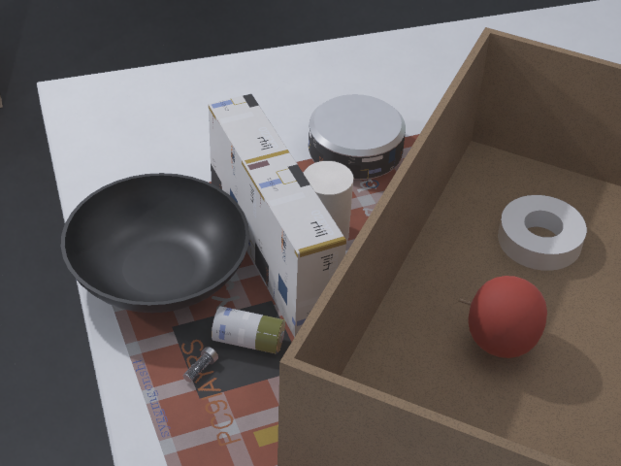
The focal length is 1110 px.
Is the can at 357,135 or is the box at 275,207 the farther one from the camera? The can is more distant.
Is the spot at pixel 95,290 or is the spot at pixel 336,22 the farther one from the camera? The spot at pixel 336,22 is more distant.
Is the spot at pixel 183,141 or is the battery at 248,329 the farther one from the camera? The spot at pixel 183,141 is more distant.
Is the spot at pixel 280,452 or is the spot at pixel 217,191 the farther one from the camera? The spot at pixel 217,191 is more distant.
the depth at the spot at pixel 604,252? 911 mm from the camera.
